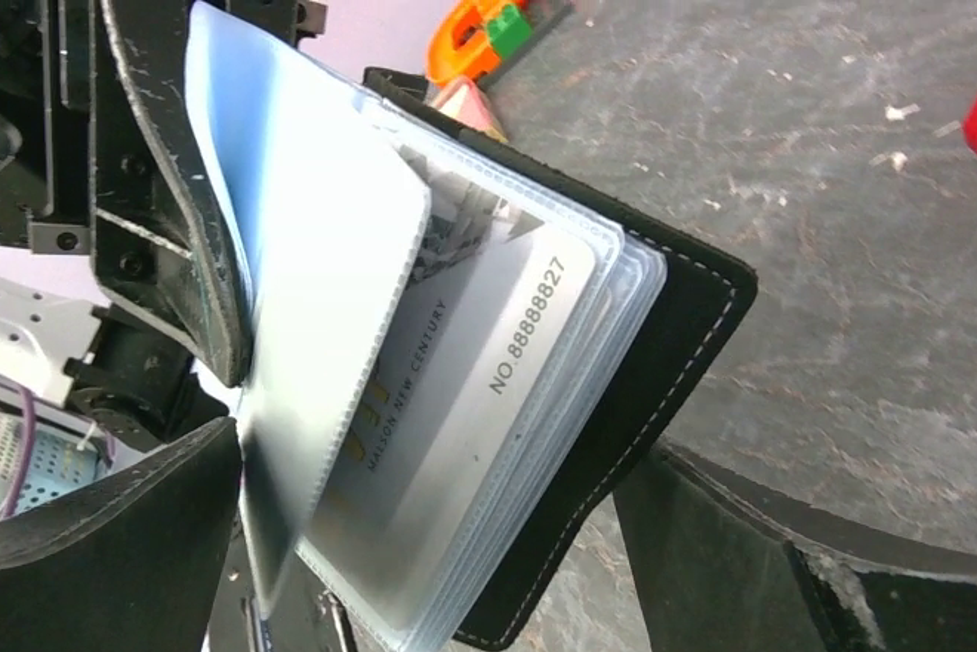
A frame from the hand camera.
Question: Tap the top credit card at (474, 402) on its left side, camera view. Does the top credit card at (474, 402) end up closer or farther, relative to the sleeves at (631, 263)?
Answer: closer

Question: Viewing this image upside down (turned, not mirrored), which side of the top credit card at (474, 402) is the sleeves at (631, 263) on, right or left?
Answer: left

